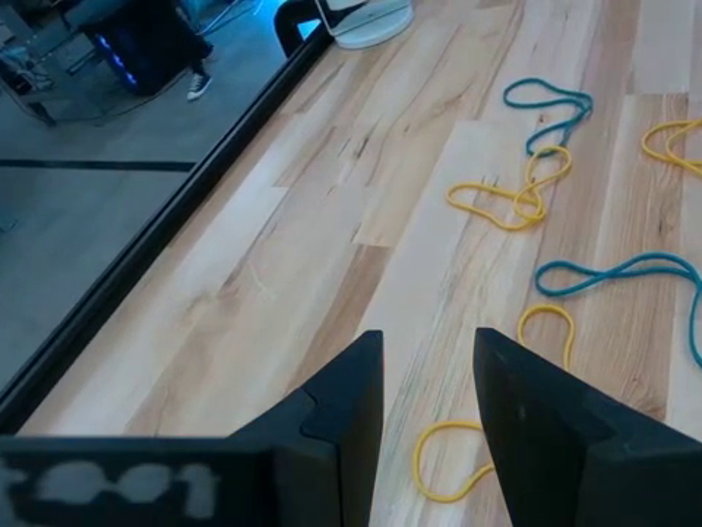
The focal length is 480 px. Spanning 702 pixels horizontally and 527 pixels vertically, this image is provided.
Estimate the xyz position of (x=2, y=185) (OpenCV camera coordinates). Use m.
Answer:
(-2.097, -0.472, 3.020)

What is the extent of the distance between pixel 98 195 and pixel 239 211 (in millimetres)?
2375

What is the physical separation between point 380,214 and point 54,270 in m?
2.23

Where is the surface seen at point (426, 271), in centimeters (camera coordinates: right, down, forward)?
(5.1, 0.5, 31.7)

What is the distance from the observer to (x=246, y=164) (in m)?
0.49

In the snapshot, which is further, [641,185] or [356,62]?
[356,62]

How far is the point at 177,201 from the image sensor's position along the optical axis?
46.6 centimetres

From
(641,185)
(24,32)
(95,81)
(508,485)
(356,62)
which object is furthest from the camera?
(95,81)

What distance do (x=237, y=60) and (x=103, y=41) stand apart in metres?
0.74

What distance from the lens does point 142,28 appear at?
2.92 metres

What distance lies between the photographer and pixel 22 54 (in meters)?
3.05

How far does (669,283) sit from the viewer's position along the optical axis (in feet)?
0.81

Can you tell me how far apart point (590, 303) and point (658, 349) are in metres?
0.04

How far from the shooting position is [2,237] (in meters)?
2.56

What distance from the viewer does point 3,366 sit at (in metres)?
1.85

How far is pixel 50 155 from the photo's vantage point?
3.06 meters

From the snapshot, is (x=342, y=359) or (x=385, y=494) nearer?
(x=342, y=359)
